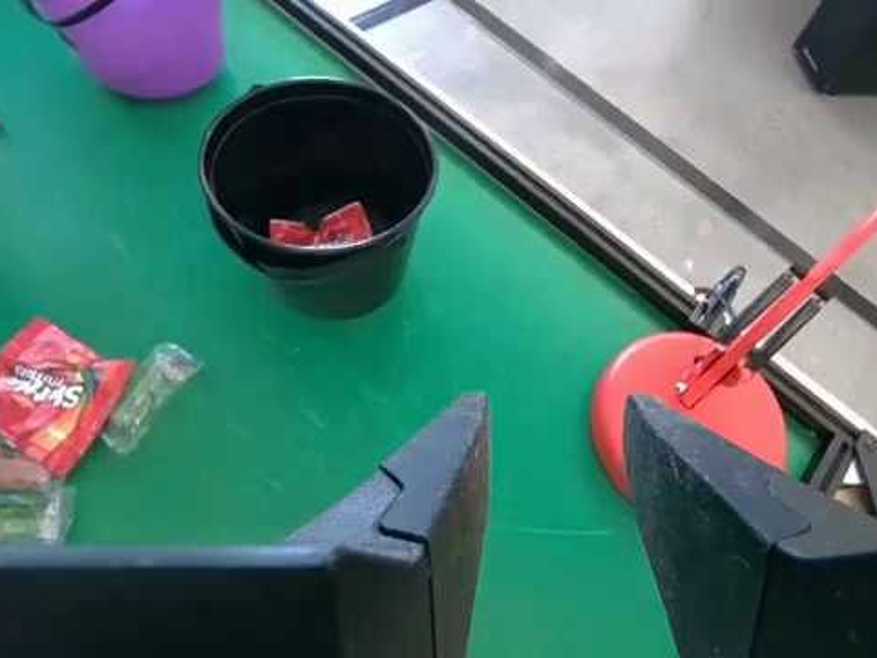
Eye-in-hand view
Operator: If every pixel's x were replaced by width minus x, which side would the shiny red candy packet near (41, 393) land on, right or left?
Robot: right
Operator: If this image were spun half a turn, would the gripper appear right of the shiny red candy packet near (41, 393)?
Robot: no
